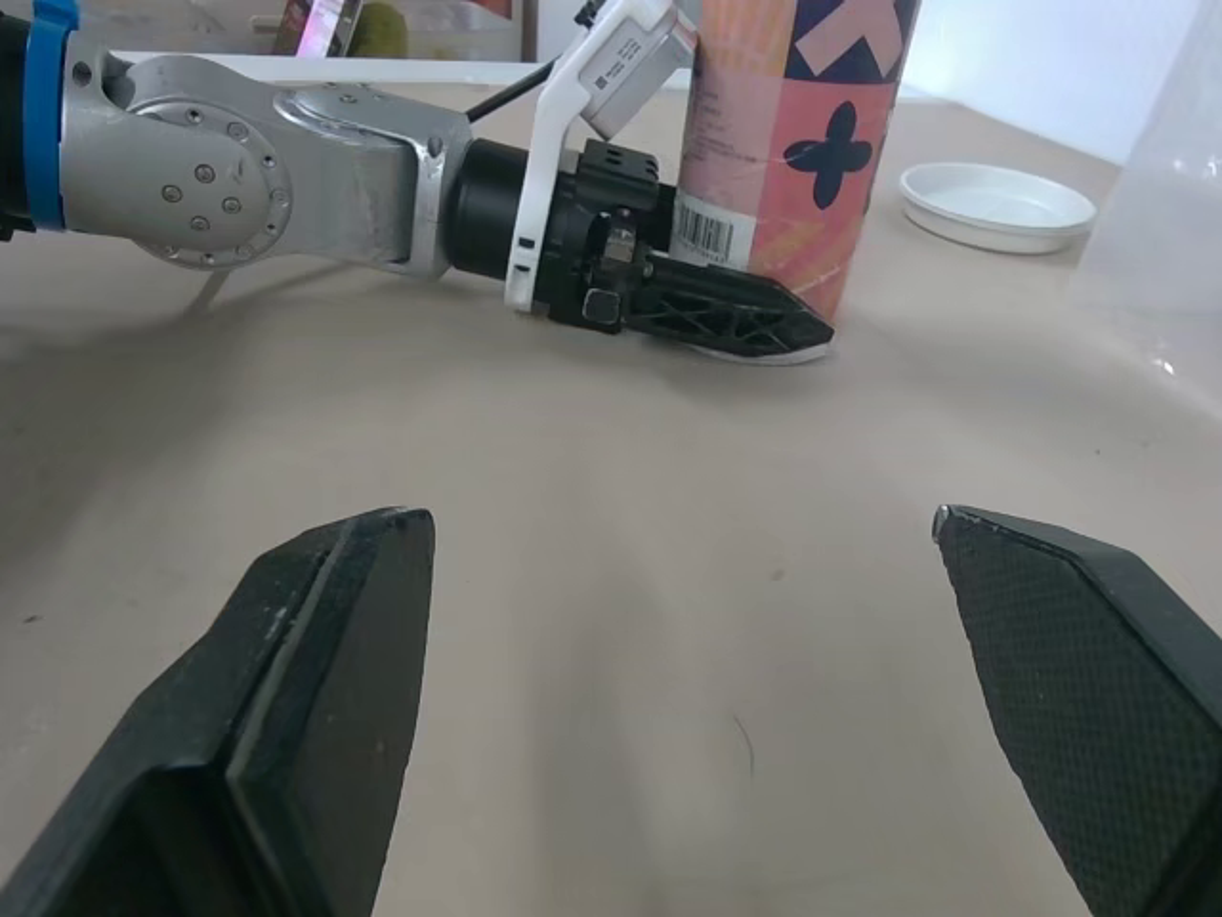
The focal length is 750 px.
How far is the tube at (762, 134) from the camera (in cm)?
23.8
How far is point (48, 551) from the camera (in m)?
0.170
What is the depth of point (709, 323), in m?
0.260
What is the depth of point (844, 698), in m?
0.160
